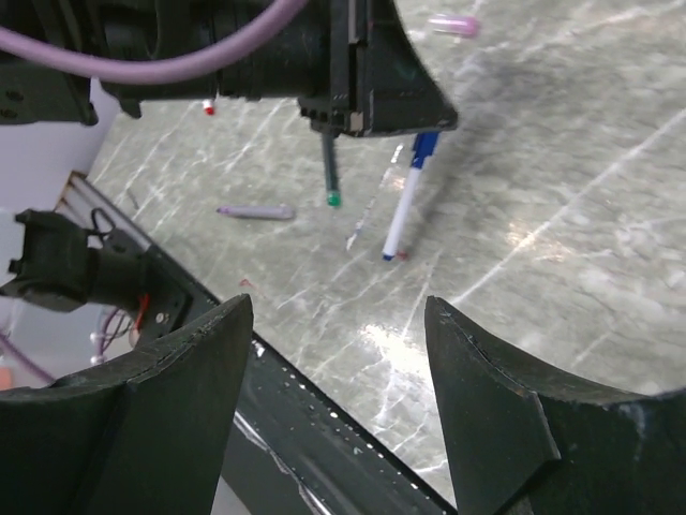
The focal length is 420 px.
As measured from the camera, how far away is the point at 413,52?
252 millimetres

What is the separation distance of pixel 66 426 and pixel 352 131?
0.214 m

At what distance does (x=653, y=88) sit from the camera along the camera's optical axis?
265 mm

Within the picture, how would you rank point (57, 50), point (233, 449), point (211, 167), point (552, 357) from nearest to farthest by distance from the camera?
1. point (57, 50)
2. point (552, 357)
3. point (233, 449)
4. point (211, 167)

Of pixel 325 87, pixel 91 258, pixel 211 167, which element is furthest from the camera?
pixel 211 167

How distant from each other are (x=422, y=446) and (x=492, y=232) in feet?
0.522

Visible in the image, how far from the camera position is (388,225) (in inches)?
13.63

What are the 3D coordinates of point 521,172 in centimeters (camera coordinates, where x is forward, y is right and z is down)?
(29.8, 12.1, -5.9)

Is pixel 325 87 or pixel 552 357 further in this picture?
pixel 552 357

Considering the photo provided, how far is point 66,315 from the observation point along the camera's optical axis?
587 mm

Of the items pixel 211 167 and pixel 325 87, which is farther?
pixel 211 167

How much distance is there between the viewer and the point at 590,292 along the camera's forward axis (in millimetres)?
260

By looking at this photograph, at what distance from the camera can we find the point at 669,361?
0.232m

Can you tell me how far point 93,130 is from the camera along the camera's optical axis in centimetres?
65.8

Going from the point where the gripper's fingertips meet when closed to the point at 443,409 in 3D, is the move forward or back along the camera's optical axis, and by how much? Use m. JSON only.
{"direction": "back", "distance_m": 0.030}

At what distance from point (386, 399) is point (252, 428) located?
0.441ft

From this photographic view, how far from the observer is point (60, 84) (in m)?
0.181

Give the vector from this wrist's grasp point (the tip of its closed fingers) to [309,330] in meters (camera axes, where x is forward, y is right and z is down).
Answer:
(0.217, -0.031, 0.047)

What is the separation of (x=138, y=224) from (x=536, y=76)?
19.11 inches

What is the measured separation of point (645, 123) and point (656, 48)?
0.051 metres

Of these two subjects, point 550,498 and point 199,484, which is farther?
point 199,484

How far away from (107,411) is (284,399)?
315 millimetres

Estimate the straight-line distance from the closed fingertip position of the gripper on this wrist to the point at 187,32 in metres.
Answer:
0.141

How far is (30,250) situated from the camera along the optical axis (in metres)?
0.377

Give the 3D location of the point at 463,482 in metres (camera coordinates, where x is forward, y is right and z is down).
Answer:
(0.097, 0.026, 0.053)

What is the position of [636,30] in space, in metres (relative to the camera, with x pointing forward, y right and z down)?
(0.277, 0.189, -0.149)

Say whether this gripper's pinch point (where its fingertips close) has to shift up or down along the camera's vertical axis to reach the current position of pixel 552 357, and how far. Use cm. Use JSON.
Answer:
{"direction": "down", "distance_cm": 4.6}
